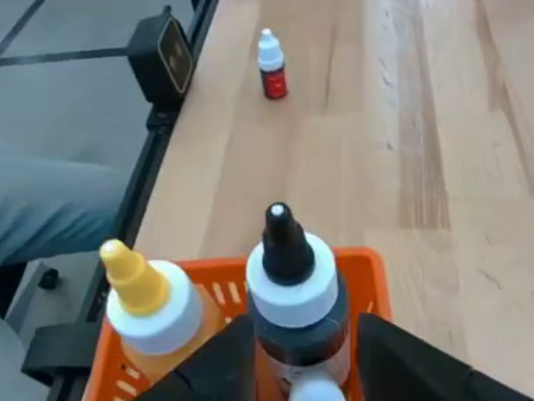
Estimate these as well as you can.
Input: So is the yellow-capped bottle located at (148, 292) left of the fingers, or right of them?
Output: left
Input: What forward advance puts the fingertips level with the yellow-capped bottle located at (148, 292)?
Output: 2.2 cm
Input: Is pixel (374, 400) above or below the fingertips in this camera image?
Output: below
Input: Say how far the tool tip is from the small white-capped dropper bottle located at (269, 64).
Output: 25.4 cm
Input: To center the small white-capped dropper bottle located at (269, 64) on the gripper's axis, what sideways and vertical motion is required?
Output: left 0.5 cm / up 6.9 cm
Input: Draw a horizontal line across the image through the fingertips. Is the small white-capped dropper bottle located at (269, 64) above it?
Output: yes
